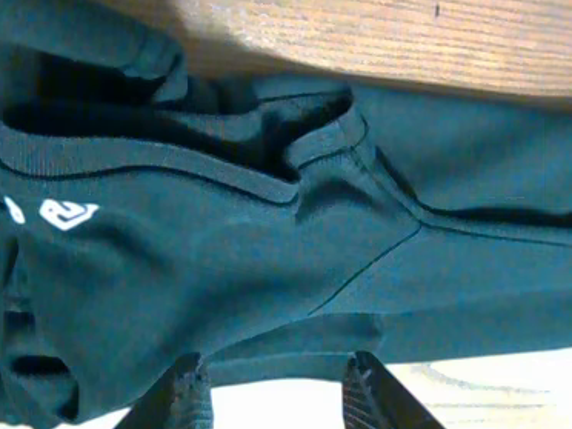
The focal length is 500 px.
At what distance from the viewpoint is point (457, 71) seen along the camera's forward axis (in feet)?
0.780

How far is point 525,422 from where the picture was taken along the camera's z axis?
341 mm

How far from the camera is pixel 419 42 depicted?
0.227 metres

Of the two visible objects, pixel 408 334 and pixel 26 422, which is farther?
pixel 408 334

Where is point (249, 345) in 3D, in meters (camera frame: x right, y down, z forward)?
(-0.018, 0.064, 0.247)

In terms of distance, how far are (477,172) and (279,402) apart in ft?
0.527

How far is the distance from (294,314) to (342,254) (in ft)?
0.119

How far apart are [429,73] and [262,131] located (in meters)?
0.088

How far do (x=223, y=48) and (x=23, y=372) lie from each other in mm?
159

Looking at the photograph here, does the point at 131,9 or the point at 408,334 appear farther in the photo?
the point at 408,334

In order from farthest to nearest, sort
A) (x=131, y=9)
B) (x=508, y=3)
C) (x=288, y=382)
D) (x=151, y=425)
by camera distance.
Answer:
(x=288, y=382) → (x=508, y=3) → (x=131, y=9) → (x=151, y=425)

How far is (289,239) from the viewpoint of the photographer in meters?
0.223

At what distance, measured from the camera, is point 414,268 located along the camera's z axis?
0.831 feet

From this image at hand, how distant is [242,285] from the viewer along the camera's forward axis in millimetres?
227

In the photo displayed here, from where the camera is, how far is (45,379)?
20.9cm

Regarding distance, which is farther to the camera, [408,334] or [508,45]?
[408,334]

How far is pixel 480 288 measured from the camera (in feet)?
0.905

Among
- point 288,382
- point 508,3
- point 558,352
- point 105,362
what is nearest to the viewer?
point 105,362

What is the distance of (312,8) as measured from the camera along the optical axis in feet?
0.686

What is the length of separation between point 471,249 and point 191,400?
20.7cm

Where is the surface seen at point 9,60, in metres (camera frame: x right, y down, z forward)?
(-0.099, -0.055, 0.175)

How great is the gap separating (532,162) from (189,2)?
0.184 meters

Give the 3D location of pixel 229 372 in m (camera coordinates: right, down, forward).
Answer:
(-0.028, 0.080, 0.254)
